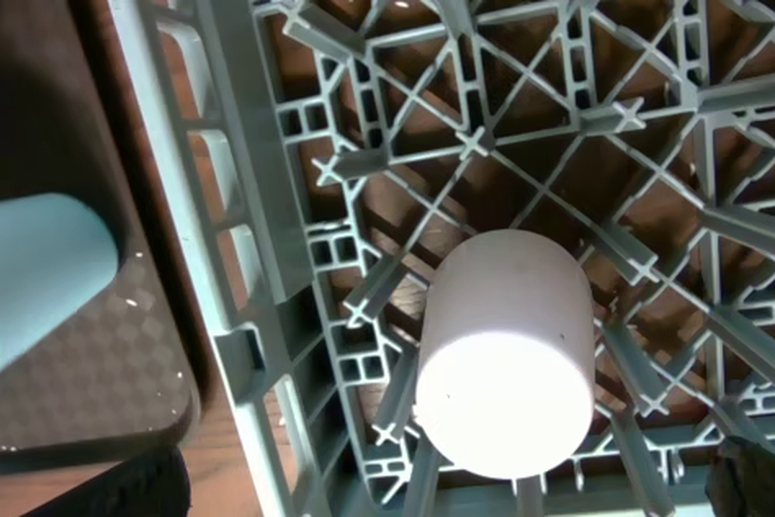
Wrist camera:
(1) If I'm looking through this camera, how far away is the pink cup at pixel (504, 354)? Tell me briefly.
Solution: About 163 millimeters.
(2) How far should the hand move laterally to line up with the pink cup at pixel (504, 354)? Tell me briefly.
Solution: Approximately 20 millimeters to the right.
